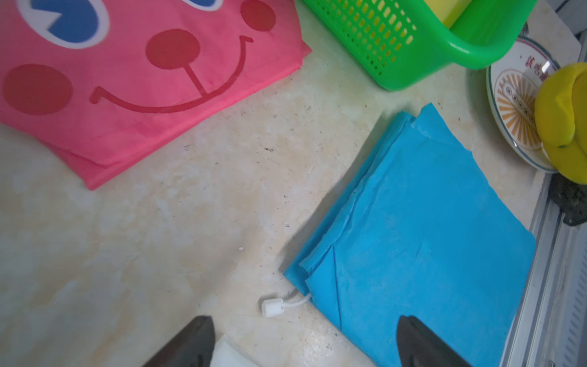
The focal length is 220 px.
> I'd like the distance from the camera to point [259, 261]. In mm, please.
184 millimetres
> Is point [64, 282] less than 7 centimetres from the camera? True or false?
False
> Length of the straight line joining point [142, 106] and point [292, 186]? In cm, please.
13.2 centimetres
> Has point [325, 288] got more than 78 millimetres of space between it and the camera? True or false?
True
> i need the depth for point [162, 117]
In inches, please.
6.9 inches
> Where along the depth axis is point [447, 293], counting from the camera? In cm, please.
20.8 centimetres
